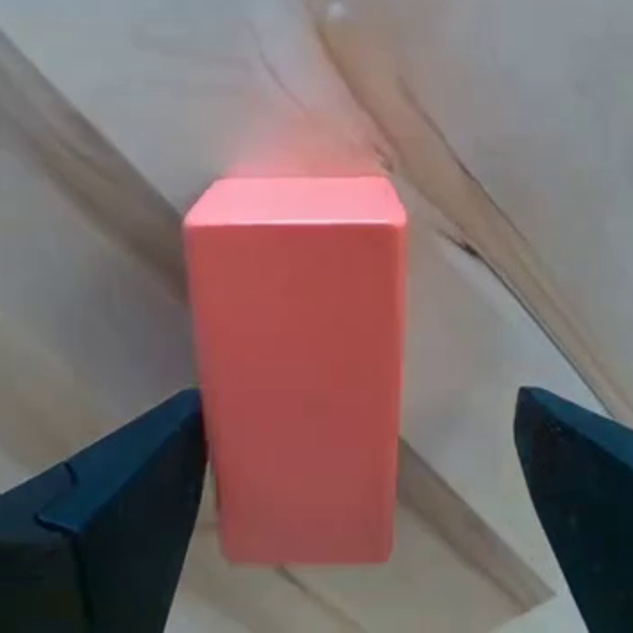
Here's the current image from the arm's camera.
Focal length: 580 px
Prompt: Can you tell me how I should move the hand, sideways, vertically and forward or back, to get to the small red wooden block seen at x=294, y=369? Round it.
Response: 1 cm left, then 2 cm up, then 2 cm back.

